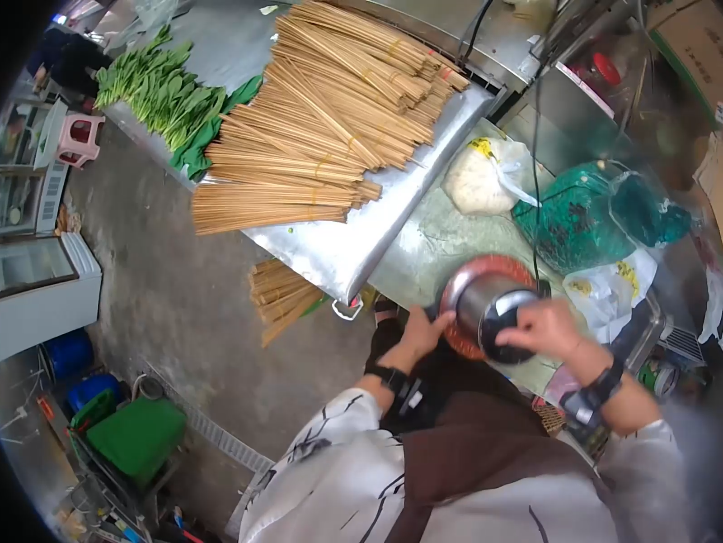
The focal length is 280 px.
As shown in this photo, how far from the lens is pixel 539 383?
0.700 meters

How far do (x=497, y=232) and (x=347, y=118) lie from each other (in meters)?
0.472

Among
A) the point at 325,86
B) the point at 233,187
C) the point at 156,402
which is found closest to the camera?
the point at 325,86

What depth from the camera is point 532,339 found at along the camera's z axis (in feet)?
1.009

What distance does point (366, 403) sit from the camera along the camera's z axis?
0.361 m

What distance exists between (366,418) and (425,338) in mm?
176

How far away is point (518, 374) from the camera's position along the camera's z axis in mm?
728

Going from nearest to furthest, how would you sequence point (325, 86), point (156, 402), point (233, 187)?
point (325, 86)
point (233, 187)
point (156, 402)

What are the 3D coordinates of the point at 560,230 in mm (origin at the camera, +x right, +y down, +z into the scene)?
(409, -89, 469)

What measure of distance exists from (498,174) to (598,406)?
1.682 feet

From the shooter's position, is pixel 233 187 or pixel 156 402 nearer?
pixel 233 187

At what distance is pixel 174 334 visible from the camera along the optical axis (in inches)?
56.43

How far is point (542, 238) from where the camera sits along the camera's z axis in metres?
0.541

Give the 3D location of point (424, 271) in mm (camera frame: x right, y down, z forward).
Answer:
(158, 0, 692)

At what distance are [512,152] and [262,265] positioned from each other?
33.23 inches

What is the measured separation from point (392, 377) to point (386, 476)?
20.9 centimetres

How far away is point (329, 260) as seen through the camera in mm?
588

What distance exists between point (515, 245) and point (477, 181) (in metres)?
0.225

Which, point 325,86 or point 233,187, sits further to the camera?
point 233,187

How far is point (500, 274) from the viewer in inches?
20.38

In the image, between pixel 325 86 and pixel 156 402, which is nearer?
pixel 325 86

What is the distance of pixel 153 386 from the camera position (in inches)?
61.56

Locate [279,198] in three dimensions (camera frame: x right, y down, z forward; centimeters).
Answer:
(-17.5, -15.1, 55.5)
